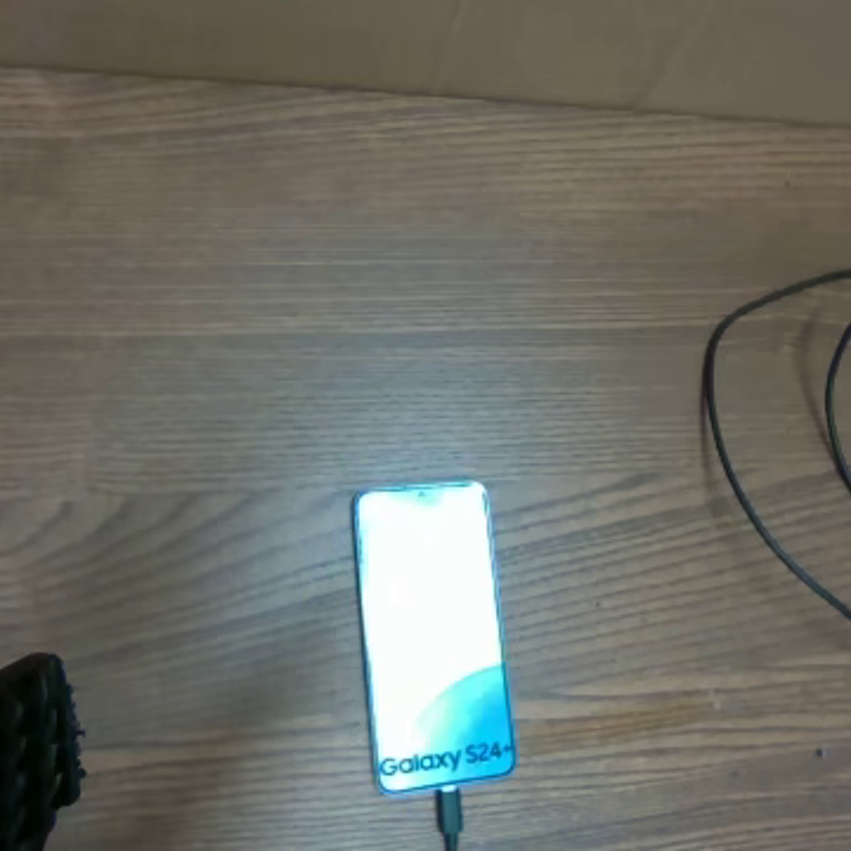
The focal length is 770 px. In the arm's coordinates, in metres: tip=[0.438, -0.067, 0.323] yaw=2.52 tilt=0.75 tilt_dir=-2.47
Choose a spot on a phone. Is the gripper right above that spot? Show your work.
Phone: at (426, 563)
Where the gripper would land: (290, 644)
Gap right in the image: about 0.070 m
Gap up in the image: about 0.043 m
Image right, in the arm's axes = (cos(yaw), sin(yaw)) = (cos(2.52), sin(2.52)) = (-0.813, 0.582)
Image up, in the arm's axes = (-sin(yaw), cos(yaw)) = (-0.582, -0.813)
Move = gap right * image right + gap up * image up = 0.070 * (-0.813, 0.582) + 0.043 * (-0.582, -0.813) = (-0.082, 0.006) m
New position = tip + move = (0.438, -0.067) + (-0.082, 0.006) = (0.356, -0.061) m
Distance to move = sqrt((-0.082)^2 + 0.006^2) = 0.082 m
Lined up (within 0.02 m)? 0.082 >= 0.02, so no
